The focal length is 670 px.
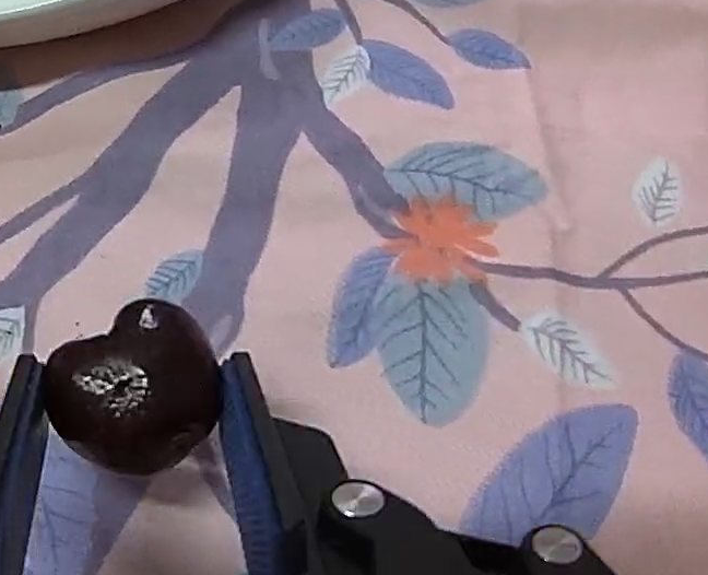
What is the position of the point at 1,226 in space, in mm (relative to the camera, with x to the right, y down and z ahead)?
(-99, -16, 172)

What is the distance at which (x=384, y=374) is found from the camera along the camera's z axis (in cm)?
14.9

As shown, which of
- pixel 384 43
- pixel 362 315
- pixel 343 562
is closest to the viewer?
pixel 343 562

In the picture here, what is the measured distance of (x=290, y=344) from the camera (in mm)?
154

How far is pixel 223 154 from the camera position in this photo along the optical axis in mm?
182

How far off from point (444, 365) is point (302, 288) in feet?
0.13

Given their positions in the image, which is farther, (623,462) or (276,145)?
(276,145)

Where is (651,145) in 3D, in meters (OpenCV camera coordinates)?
(0.088, -0.036, 0.178)

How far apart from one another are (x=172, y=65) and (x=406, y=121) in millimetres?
79

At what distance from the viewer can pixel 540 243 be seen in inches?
6.43

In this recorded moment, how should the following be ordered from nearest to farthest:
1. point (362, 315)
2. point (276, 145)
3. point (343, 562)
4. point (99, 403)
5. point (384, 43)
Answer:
1. point (343, 562)
2. point (99, 403)
3. point (362, 315)
4. point (276, 145)
5. point (384, 43)

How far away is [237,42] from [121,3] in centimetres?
4.1

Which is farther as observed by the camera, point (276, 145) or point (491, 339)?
point (276, 145)

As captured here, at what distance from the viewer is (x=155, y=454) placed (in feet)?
0.38

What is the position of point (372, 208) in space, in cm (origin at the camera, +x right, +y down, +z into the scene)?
(0.5, -2.0, 17.2)

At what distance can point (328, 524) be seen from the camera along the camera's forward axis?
80 millimetres

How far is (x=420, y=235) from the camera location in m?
0.17

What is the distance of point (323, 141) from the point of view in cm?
18.4

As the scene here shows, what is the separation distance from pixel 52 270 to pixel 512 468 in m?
0.12

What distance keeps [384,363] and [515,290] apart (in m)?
0.04

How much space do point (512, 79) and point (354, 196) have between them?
0.218ft

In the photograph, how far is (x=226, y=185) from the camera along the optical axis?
17.7cm

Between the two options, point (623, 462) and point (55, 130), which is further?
point (55, 130)
